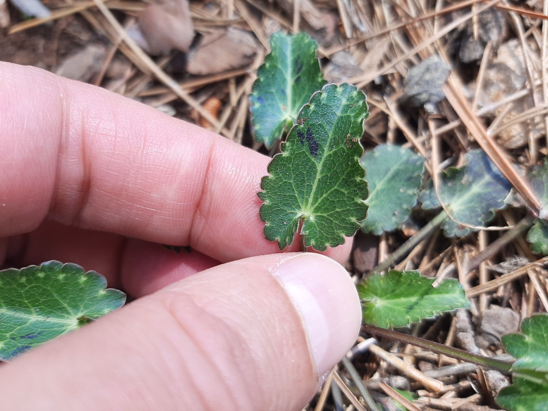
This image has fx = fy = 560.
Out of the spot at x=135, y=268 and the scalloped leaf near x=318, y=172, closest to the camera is the scalloped leaf near x=318, y=172.
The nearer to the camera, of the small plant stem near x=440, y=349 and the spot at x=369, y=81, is the small plant stem near x=440, y=349.
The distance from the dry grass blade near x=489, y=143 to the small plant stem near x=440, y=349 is 3.9cm.
